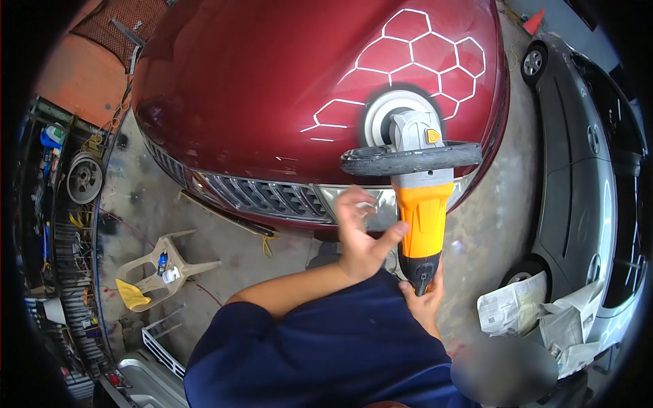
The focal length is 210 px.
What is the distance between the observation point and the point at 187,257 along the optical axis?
1.55 m

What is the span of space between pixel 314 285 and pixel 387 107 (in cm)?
32.3

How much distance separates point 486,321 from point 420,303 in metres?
1.33

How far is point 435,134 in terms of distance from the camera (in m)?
0.25

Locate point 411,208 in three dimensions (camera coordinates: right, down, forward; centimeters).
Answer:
(11.0, 0.1, 28.5)

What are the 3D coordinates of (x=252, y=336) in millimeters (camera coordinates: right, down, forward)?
(-94, 148, 196)

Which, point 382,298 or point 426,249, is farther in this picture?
point 382,298

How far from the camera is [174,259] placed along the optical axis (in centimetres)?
112.8

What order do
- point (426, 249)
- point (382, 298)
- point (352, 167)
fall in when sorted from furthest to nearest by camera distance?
point (382, 298) → point (426, 249) → point (352, 167)

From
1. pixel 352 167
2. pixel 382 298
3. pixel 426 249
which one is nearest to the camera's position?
pixel 352 167

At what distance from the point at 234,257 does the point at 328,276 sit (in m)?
1.43

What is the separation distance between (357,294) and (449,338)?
1.67 m

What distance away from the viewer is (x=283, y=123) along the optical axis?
1.46 meters

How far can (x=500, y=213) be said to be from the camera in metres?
1.36

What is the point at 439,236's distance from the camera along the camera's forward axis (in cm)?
30.3

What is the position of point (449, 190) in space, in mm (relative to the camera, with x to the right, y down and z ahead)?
(162, -24, 264)

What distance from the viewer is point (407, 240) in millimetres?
316

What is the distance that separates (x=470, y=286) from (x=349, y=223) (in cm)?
154.0

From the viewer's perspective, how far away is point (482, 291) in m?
1.28

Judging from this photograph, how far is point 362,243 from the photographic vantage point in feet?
0.99

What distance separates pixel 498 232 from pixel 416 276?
1.61 metres
